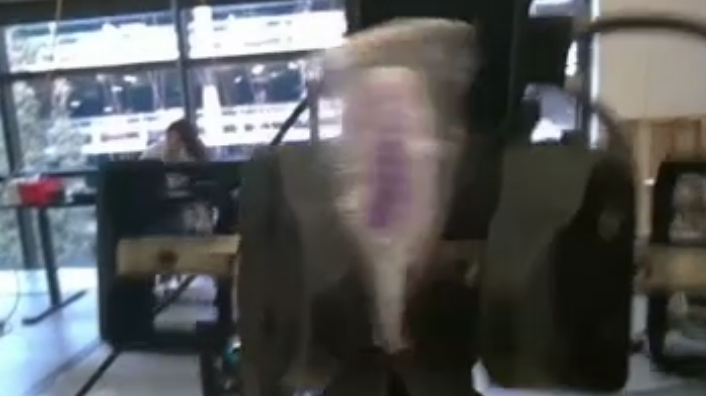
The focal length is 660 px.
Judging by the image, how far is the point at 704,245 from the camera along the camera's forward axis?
168 millimetres

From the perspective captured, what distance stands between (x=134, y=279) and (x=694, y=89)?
4.579m

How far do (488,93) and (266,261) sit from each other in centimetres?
8.0

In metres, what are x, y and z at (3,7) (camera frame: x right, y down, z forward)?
(-2.323, -1.262, 4.359)

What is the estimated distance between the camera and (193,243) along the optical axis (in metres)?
0.183

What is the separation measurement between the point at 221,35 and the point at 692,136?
3.034 m

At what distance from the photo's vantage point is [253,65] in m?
4.286

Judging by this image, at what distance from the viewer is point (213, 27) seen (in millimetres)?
4280

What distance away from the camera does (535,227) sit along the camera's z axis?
0.154 metres

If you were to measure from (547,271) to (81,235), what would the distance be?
4544mm

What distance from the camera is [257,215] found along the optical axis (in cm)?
15.9

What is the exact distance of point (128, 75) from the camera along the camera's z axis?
434.0 cm

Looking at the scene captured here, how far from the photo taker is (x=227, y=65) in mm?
4293

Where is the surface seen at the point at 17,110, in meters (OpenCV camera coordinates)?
(-2.286, -0.595, 4.423)

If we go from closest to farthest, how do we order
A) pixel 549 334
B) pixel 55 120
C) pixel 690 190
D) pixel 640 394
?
pixel 549 334, pixel 690 190, pixel 640 394, pixel 55 120

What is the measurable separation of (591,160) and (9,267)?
505.5 centimetres

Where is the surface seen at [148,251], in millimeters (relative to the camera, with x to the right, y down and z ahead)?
(-58, 15, 183)

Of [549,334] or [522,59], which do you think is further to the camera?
[522,59]

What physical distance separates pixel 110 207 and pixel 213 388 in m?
2.307

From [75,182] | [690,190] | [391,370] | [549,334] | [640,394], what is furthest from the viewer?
[75,182]

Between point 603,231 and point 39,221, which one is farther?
point 39,221

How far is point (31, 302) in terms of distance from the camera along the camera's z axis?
4.188 metres
